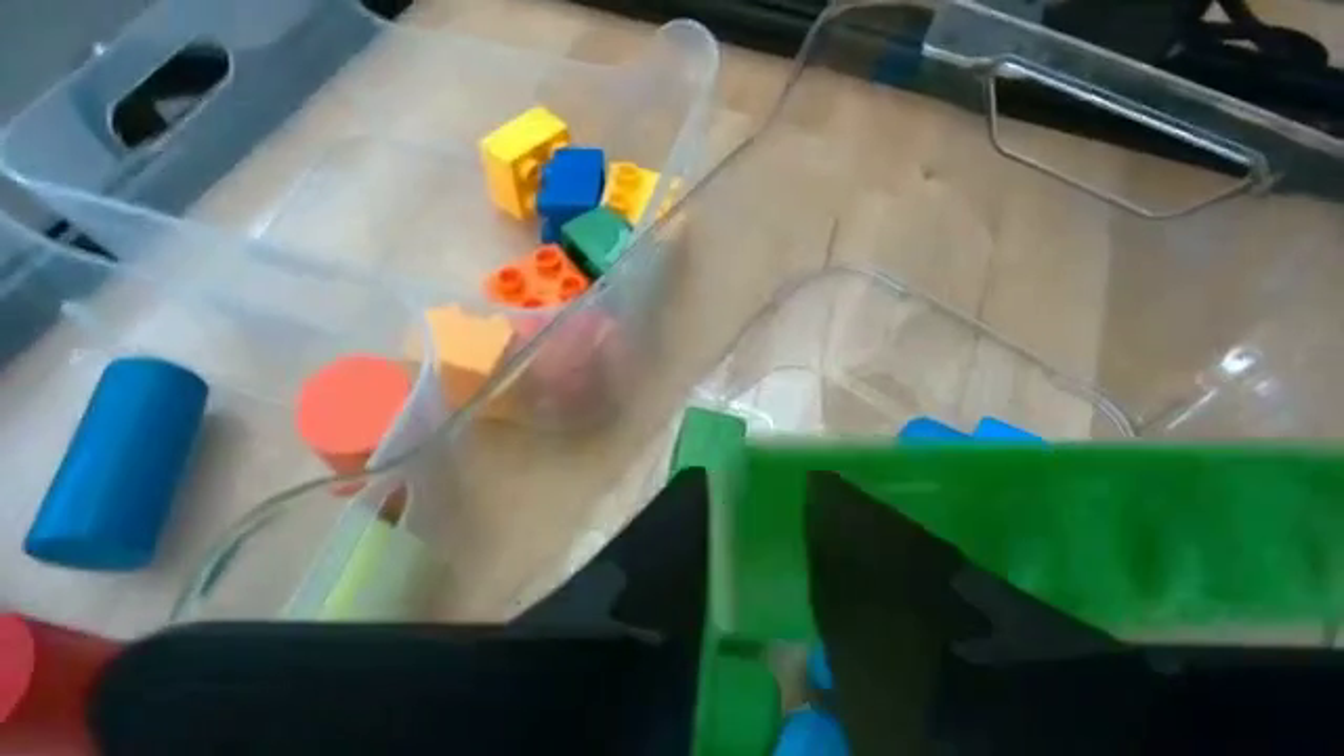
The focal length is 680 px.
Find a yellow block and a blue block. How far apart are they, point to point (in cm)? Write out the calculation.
Yellow block: at (519, 145), depth ≈ 27.1 cm
Blue block: at (572, 175), depth ≈ 26.1 cm
Offset across the image ≈ 2.7 cm
Depth offset = 27.1 - 26.1 = 1.0 cm
Distance = sqrt(offset across the image^2 + depth offset^2) = sqrt(2.7^2 + 1.0^2) = 2.9 cm
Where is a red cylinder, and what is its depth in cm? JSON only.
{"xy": [53, 658], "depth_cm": 14.7}
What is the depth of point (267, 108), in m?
0.315
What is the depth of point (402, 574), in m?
0.189
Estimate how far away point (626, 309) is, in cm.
26.6
